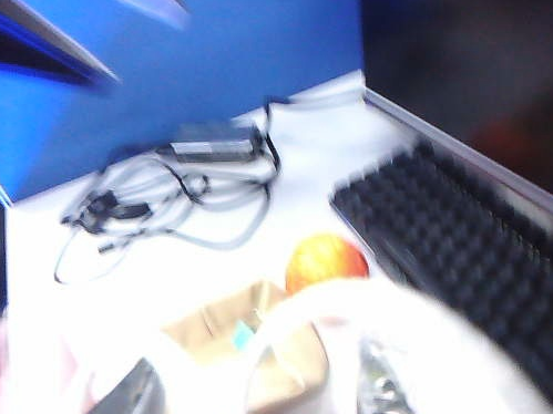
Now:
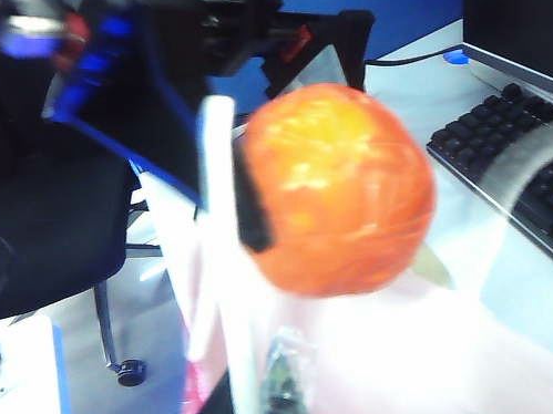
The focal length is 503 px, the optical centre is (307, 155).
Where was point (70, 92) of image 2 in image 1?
moved
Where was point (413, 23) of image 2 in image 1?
[338, 64]
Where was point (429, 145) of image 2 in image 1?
[334, 203]
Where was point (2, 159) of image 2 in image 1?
out of view
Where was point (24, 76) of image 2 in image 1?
out of view
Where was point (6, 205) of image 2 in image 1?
out of view
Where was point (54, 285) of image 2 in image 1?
out of view
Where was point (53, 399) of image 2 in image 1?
out of view
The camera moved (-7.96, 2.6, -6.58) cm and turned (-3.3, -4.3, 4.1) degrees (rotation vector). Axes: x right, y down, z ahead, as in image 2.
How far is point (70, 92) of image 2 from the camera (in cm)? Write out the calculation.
Match in image 1: it moved, so can't triangulate
Estimated depth ≈ 15.4 cm
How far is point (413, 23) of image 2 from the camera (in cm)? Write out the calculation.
Match in image 1: (338, 64)
Lens distortion: small
Without the rotation = (338, 64) rotated by (3.3, 4.3, -4.1) degrees = (369, 30)
Disparity in x = 369 − 413 = -44 px
Pixels from centre = 369 − 307 = 62 px
Depth = (focal length × move right − pixels from centre × move ahead) ÷ disparity = (503 × (-7.96) − 62 × (-6.58)) ÷ (-44) = (-4003.88 − (-407.96)) ÷ (-44) = -3595.92 ÷ (-44) = 81.7 cm
